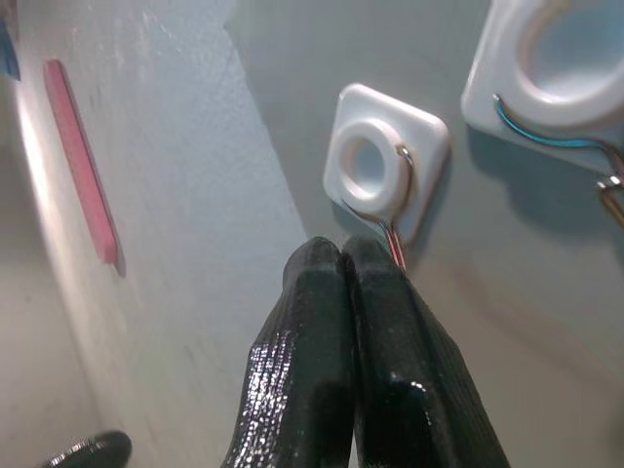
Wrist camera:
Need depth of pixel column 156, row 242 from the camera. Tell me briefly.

36.6 cm, roughly.

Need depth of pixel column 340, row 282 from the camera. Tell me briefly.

7.4 cm, roughly.

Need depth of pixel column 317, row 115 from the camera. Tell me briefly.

13.8 cm, roughly.

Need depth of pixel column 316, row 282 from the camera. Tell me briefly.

7.1 cm, roughly.

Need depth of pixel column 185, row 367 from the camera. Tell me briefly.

37.9 cm, roughly.

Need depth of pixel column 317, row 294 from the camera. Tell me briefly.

6.8 cm, roughly.

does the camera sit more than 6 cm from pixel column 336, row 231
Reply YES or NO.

YES.

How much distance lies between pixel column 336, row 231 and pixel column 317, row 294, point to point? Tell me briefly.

I'd say 7.7 cm.

